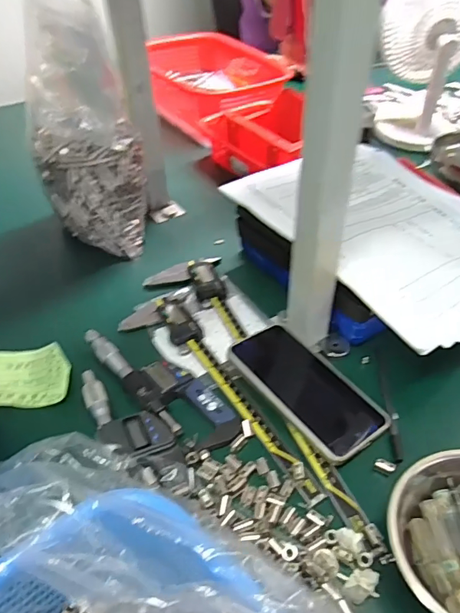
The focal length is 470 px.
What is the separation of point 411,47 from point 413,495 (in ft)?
2.42

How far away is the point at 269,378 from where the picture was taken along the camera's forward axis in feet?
1.71

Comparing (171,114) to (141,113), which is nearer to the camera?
(141,113)

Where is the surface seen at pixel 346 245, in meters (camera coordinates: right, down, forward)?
(0.116, -0.059, 0.470)

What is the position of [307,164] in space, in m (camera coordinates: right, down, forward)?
(0.058, -0.102, 0.359)

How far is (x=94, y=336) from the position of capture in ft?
1.58

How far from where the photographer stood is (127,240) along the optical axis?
0.60m

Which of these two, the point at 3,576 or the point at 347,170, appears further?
the point at 347,170

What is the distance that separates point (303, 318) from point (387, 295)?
0.263ft

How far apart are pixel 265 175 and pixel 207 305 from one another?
160mm

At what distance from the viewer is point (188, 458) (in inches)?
14.76

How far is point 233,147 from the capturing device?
0.71 meters

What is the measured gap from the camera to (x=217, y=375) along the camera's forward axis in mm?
446

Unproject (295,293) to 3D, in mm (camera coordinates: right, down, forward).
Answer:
(61, -11, 440)

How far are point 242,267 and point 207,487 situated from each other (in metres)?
0.29

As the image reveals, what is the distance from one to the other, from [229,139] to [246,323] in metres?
0.33

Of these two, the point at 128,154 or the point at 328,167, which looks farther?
the point at 128,154

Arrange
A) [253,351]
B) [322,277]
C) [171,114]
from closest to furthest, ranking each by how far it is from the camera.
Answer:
[322,277], [253,351], [171,114]

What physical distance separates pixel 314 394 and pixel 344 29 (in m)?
0.34

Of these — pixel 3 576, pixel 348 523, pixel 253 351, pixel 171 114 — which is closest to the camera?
pixel 3 576

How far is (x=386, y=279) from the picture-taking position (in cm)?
43.3

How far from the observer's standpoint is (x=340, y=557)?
0.31m

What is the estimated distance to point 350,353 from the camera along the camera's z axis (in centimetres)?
46.4
